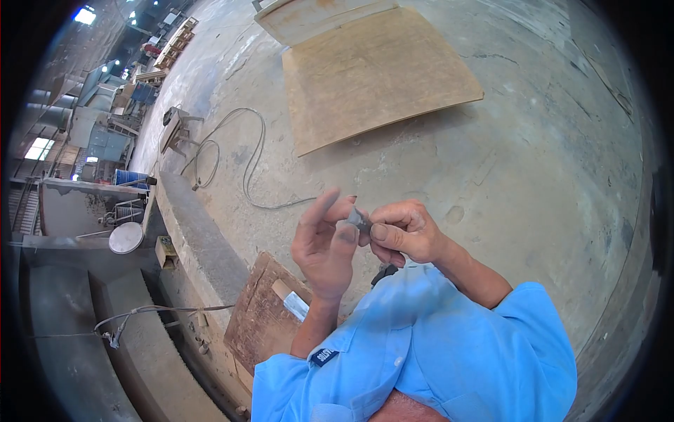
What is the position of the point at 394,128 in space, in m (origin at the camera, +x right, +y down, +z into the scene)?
(0.392, -0.633, 1.341)

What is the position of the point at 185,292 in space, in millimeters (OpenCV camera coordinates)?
(-1840, 862, 2056)

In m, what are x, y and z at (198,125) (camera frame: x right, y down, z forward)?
(-1.803, -1.248, 2.201)

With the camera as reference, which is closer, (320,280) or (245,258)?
(320,280)

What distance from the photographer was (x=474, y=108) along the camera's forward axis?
109.2cm

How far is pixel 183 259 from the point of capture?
143.4 centimetres

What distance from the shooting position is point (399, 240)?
0.220 metres

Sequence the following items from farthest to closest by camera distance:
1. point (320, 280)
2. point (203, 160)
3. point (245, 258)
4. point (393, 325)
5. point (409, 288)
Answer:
point (203, 160) → point (245, 258) → point (409, 288) → point (393, 325) → point (320, 280)

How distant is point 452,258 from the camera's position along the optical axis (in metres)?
0.248

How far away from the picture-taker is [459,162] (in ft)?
3.879

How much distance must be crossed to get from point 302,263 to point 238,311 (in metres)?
0.955

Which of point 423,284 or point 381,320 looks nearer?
point 381,320

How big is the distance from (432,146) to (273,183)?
1.240 metres

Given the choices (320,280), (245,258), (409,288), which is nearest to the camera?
(320,280)

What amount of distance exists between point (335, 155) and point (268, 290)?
1019 mm

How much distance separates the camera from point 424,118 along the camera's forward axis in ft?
4.136

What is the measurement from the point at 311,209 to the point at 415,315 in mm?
201

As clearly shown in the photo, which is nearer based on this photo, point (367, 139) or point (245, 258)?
point (367, 139)

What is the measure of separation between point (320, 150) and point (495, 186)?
1.234m

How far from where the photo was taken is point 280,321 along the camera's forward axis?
854 millimetres

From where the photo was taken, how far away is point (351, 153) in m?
1.462

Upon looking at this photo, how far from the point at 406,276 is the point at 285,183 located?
4.649ft

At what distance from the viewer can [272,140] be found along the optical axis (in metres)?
1.716
